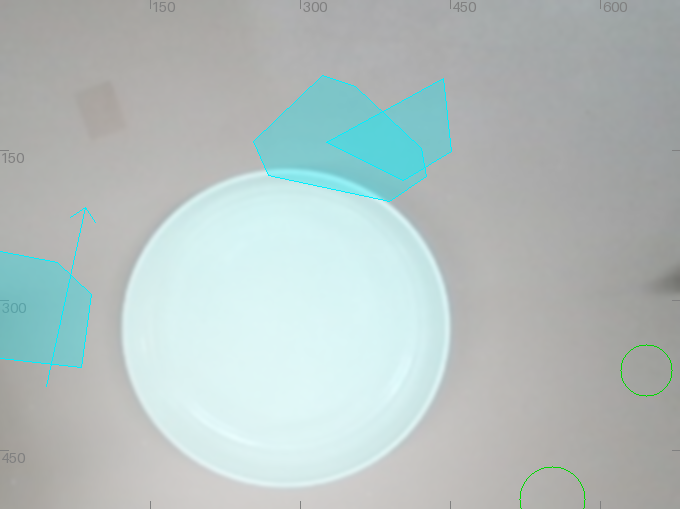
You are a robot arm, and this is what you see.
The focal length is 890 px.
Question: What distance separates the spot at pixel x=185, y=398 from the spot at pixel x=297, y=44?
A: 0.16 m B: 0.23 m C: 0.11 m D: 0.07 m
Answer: B

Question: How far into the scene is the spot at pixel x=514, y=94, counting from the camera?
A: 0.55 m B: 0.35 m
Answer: A

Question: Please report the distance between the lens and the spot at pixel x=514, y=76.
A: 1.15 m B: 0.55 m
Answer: B

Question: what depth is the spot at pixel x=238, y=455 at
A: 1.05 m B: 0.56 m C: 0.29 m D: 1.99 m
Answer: B

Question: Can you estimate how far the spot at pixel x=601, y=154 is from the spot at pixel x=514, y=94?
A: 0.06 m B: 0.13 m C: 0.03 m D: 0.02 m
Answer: A

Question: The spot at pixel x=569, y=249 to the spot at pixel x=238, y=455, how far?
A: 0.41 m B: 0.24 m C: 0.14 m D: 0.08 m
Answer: B

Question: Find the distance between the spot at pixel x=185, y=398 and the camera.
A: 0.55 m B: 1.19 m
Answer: A

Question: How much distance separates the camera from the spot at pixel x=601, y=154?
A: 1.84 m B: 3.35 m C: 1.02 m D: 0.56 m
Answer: D

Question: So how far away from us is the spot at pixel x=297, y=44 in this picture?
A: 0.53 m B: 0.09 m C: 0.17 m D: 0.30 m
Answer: A

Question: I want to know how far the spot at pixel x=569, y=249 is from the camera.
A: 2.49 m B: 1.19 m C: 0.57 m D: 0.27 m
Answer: C

